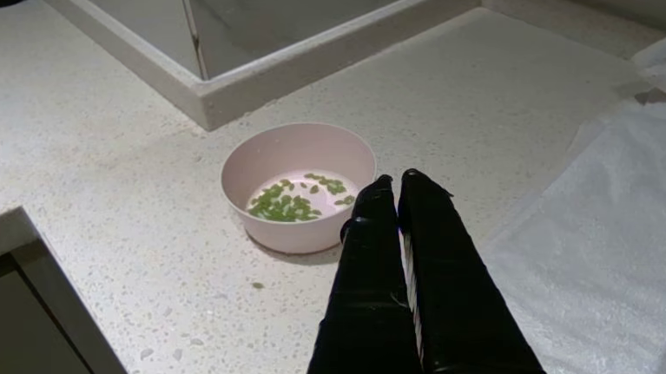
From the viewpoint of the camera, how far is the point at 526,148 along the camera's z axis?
0.509 m

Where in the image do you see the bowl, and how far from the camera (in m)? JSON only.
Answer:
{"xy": [298, 184], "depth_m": 0.483}

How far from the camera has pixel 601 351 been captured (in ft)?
1.102

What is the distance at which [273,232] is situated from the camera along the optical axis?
0.401 meters

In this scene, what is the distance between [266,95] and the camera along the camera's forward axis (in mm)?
587

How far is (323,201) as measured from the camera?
46.2 centimetres

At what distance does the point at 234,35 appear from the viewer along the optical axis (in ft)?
1.798

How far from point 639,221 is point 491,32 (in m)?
0.350

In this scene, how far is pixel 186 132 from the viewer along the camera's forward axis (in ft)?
1.849

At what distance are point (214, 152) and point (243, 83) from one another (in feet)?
0.257

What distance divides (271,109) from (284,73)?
0.135 ft

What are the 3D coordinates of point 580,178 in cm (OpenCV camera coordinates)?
(20.5, -0.7, 45.7)

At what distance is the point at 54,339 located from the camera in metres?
0.605

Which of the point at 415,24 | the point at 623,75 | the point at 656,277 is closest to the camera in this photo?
the point at 656,277

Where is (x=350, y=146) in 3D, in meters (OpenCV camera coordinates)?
(0.013, -0.033, 0.465)

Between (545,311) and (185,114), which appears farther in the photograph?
(185,114)

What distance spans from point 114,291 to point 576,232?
1.142 feet
